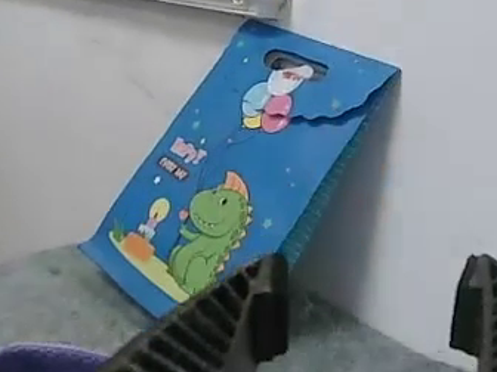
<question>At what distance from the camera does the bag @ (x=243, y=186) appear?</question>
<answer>54.2 centimeters</answer>
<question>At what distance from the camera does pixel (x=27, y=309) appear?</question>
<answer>56.3 centimeters</answer>
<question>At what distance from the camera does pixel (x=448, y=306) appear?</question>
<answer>50.2 centimeters</answer>
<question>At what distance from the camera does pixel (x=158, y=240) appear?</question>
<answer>57.6 centimeters</answer>
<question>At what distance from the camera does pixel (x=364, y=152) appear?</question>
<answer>54.0 centimeters</answer>
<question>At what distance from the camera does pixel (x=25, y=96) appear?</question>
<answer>96.1 centimeters</answer>
